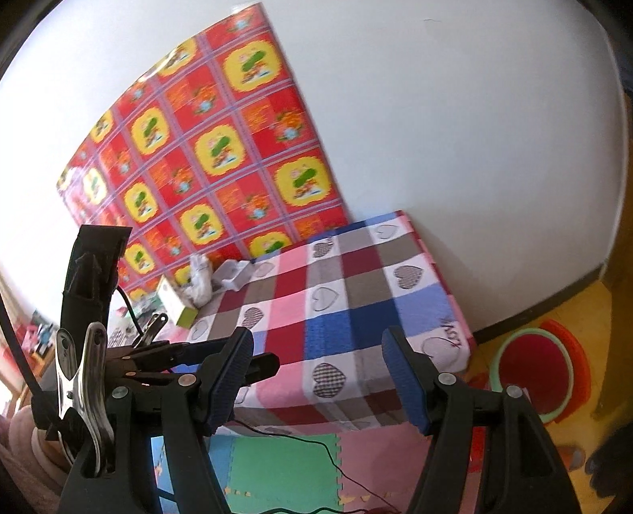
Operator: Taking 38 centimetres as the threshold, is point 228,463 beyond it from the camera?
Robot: yep
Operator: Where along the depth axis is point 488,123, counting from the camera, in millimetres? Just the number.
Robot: 410
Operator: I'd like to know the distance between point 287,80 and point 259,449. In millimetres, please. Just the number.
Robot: 1290
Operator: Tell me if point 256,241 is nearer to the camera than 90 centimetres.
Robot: yep
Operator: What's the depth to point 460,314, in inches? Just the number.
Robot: 10.8
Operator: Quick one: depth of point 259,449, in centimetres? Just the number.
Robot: 83.2
